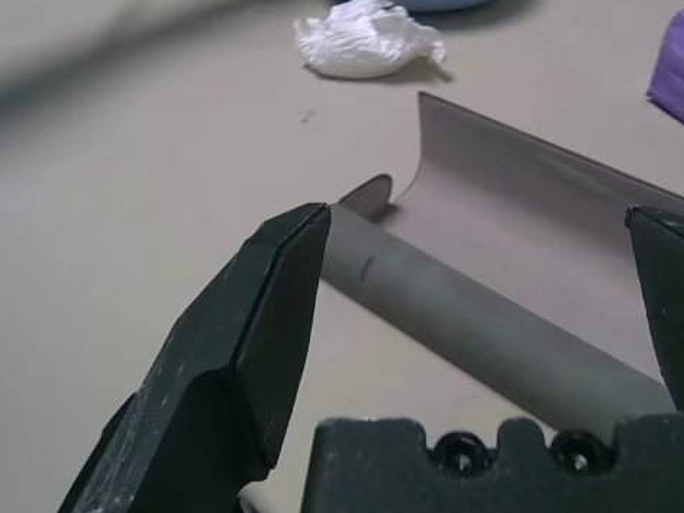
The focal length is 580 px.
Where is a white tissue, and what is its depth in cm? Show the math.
Pixel: (365, 39)
Edges: (297, 43), (421, 25)
Size in pixels = √((421 − 297)² + (43 − 25)²) = 125 px
Real size ≈ 8.3 cm
Distance = focal length × real size / size in pixels = 580 × 8.3 / 125 = 38.5 cm
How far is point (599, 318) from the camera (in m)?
0.232
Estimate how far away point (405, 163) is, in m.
0.310
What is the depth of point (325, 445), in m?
0.062
